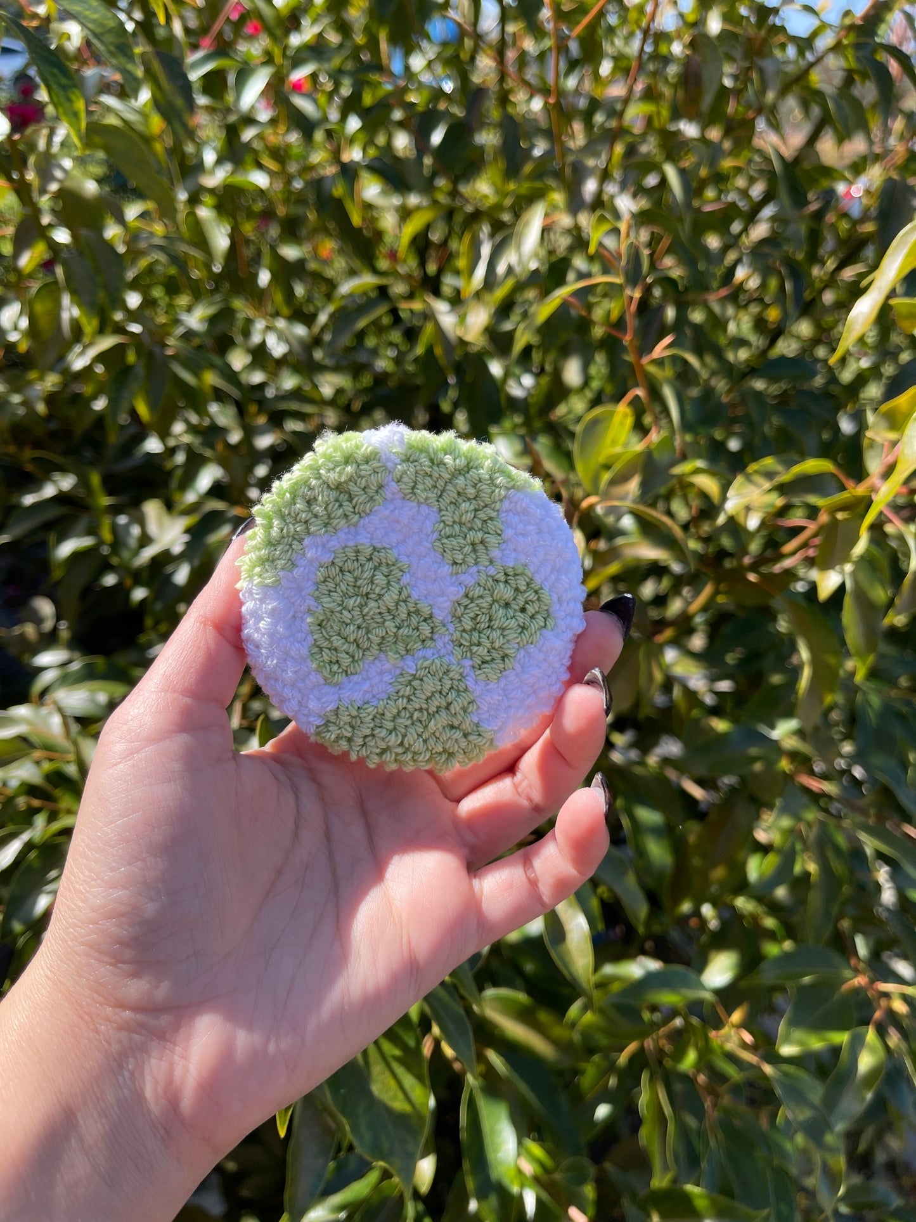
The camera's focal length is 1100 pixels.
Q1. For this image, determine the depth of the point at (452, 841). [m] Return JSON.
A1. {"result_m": 0.292}

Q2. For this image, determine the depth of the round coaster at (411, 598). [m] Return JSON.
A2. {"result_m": 0.280}

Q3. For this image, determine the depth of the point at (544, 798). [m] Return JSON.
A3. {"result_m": 0.296}

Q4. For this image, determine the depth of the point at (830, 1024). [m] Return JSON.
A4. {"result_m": 0.314}

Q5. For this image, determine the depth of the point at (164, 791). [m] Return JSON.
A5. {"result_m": 0.259}

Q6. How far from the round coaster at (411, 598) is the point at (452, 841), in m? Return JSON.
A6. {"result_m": 0.066}

